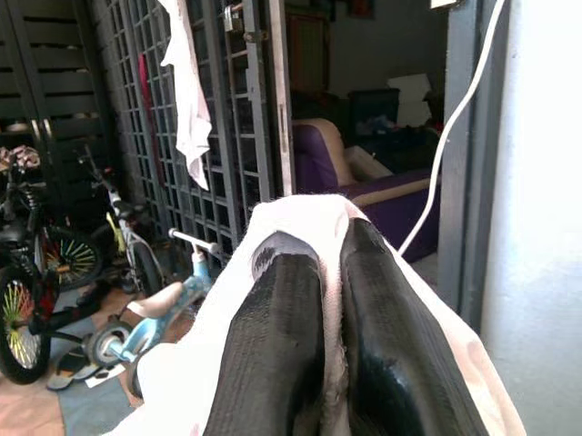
<question>What depth would a depth sensor at the camera report for point (376,276)? Measure in cm. Round it. Leave out the unit.</question>
<answer>7</answer>
<question>What's the z-distance of point (549,123) from the camera? Measure in cm. Round it. Leave out the unit.</question>
<answer>62</answer>
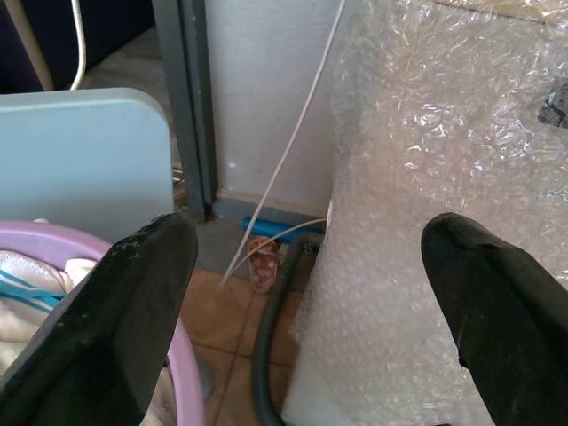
<question>What depth would a depth sensor at the camera report for point (540,64)? Measure in cm. Round it. Leave out the unit.</question>
<answer>12</answer>
<question>What's the z-distance of point (297,68) from the camera? Measure in cm. Round it. Leave out the unit.</question>
<answer>73</answer>
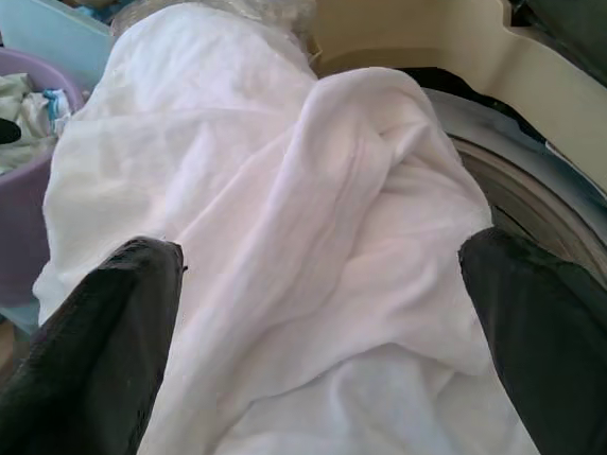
<question>What depth would a depth sensor at the camera report for point (544,318)? Measure in cm. Round it. Leave out the unit.</question>
<answer>7</answer>
<question>What's the z-distance of point (225,159) from the camera? Measure in cm. Round it. Leave out the unit.</question>
<answer>18</answer>
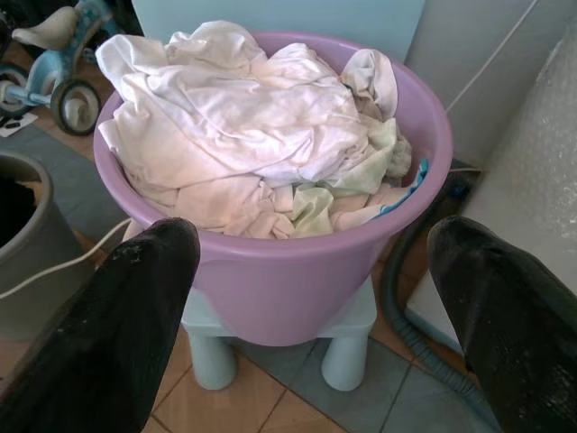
<question>What depth would a depth sensor at the camera report for point (538,357)? Measure in cm. Round it. Leave out the unit.</question>
<answer>6</answer>
<question>What's the z-distance of point (183,280) from the camera? Measure in cm. Round it. Leave out the unit.</question>
<answer>9</answer>
